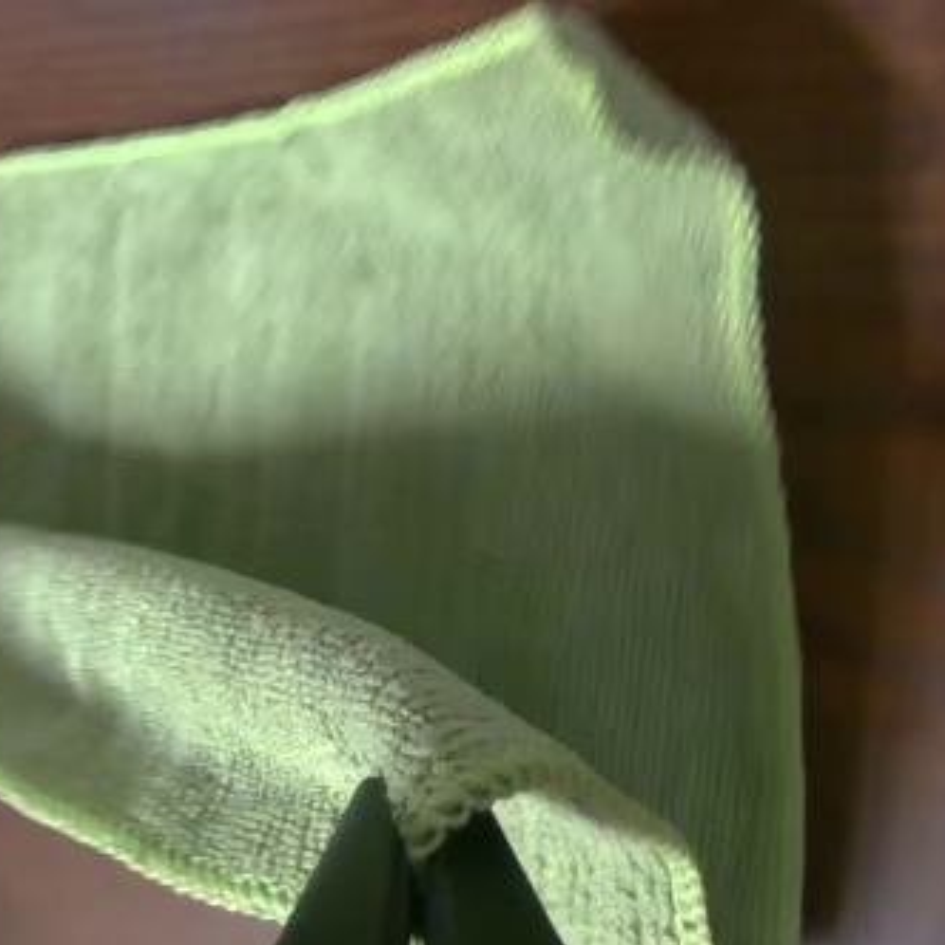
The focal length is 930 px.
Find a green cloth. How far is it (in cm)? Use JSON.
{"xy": [328, 342], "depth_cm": 19.9}
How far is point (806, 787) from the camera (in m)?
0.146
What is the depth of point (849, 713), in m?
0.143
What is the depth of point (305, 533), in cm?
20.3
